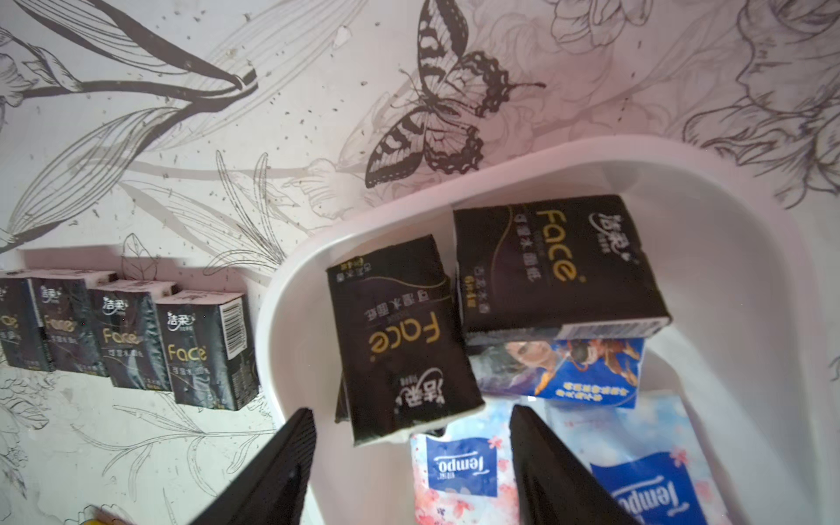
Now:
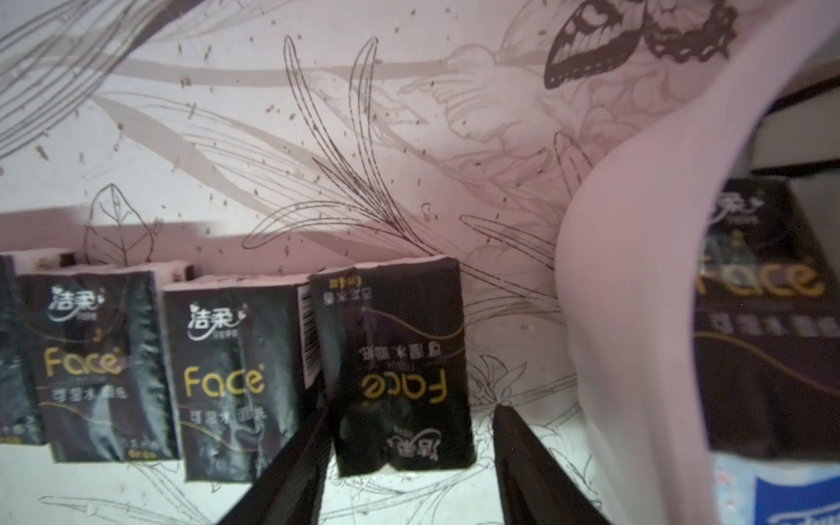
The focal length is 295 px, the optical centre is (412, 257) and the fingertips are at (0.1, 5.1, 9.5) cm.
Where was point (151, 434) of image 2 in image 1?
[156, 377]
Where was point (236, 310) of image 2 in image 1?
[190, 316]
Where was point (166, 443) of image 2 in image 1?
[163, 382]
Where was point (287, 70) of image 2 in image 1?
[219, 171]
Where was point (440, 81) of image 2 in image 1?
[304, 181]
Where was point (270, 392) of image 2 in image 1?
[209, 360]
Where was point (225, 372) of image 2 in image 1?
[187, 348]
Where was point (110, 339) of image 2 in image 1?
[132, 326]
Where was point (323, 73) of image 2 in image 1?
[238, 173]
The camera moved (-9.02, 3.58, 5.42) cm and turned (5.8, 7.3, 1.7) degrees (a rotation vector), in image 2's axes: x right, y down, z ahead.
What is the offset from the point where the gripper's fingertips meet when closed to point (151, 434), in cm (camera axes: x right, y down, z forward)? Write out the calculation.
Match in image 1: (156, 377)
Lens distortion: small
Corrected for the turn = (156, 377) rotated by (-5.8, -7.3, -1.7) degrees = (69, 443)
Shift in x = 69 − 151 = -82 px
Pixels from centre = 69 − 412 = -343 px
Depth = (focal length × move right − pixels from centre × move ahead) ÷ shift = (295 × (-9.02) − (-343) × 5.42) ÷ (-82) = (-2660.9 − (-1859.06)) ÷ (-82) = -801.84 ÷ (-82) = 9.8 cm
Right of the camera ≈ -8.7 cm
Down from the camera ≈ 5.5 cm
From the fingertips = (right, down, depth) − fingertips = (-8.7, 5.5, 9.8) − (0.1, 5.1, 9.5) = (-8.8, 0.4, 0.3) cm
Between the fingers? no
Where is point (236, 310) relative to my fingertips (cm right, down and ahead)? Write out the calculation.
Match in image 1: (190, 316)
Lens distortion: small
Corrected for the turn = (190, 316) rotated by (-5.8, -7.3, -1.7) degrees = (119, 365)
Shift in x = 119 − 236 = -117 px
Pixels from centre = 119 − 412 = -293 px
Depth = (focal length × move right − pixels from centre × move ahead) ÷ shift = (295 × (-9.02) − (-293) × 5.42) ÷ (-117) = (-2660.9 − (-1588.06)) ÷ (-117) = -1072.84 ÷ (-117) = 9.2 cm
Right of the camera = (x − centre x) × depth ÷ focal length = (236 − 412) × 9.2 ÷ 295 = -5.5 cm
Down from the camera = (y − centre y) × depth ÷ focal length = (310 − 257) × 9.2 ÷ 295 = 1.7 cm
From the fingertips = (right, down, depth) − fingertips = (-5.5, 1.7, 9.2) − (0.1, 5.1, 9.5) = (-5.6, -3.4, -0.3) cm
Between the fingers? no
